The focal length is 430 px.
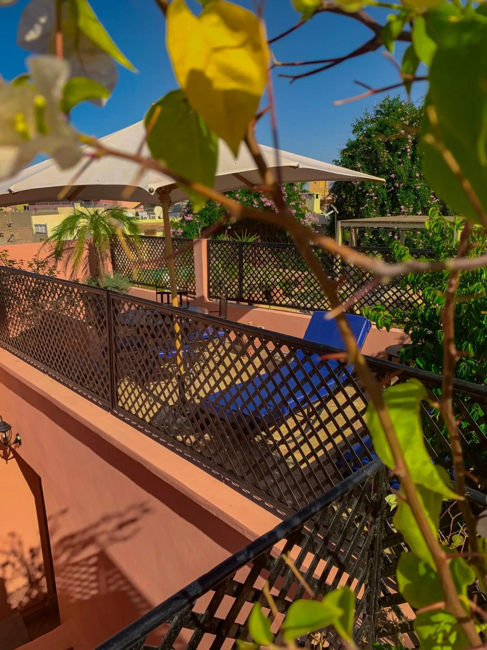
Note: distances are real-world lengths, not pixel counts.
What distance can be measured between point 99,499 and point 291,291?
15.4ft

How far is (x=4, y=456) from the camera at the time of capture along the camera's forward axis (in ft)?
20.9

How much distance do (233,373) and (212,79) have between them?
17.1ft

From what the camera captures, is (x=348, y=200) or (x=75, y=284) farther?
(x=348, y=200)

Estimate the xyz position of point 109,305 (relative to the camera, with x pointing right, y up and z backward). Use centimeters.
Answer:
(-121, 17, -387)

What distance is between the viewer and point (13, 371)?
5.26 meters

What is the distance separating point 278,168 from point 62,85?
0.56ft

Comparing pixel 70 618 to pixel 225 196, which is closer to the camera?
pixel 225 196

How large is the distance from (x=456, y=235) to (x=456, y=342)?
0.71m

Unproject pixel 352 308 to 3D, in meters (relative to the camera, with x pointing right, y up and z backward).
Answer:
(1.41, 0.22, -5.58)

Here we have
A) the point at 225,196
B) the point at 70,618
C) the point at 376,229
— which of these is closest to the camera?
the point at 225,196

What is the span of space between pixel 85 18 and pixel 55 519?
19.4 ft

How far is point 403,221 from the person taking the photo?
9.56 metres

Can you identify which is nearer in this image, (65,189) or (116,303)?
(65,189)

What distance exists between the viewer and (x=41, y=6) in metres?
0.40

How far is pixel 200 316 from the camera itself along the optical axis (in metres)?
3.01

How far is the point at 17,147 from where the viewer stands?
0.31m

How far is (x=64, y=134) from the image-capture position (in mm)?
303

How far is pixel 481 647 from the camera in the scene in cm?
44

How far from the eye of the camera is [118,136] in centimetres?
395

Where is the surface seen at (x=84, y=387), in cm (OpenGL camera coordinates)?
(-163, -64, -440)

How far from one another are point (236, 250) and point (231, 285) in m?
0.66

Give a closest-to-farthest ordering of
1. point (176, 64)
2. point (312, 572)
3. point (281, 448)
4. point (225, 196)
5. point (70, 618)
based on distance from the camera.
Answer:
point (176, 64) < point (225, 196) < point (312, 572) < point (281, 448) < point (70, 618)
